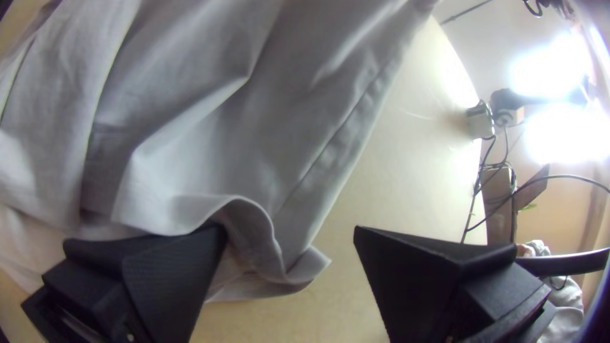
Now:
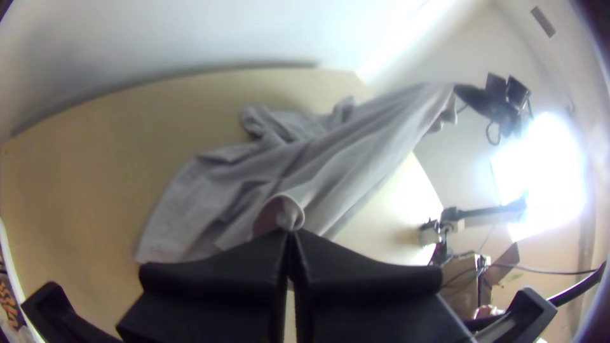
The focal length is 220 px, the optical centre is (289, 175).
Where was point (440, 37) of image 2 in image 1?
out of view
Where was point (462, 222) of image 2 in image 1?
[522, 111]
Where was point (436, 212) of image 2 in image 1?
[475, 101]
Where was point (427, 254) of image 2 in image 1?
[477, 150]
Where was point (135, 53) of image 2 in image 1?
out of view
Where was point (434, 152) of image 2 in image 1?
[453, 46]
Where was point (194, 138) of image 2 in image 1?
out of view
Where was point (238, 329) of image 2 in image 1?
on the gripper
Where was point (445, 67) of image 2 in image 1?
out of view
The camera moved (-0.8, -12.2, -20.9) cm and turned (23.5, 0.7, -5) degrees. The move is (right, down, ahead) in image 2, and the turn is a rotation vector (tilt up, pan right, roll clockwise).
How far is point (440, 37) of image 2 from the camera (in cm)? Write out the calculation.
Match in image 1: out of view, so can't triangulate
Depth ≈ 109.6 cm
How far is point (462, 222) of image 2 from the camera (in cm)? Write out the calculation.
Match in image 1: (522, 111)
Lens distortion: too large to triangulate
Depth ≈ 47.2 cm
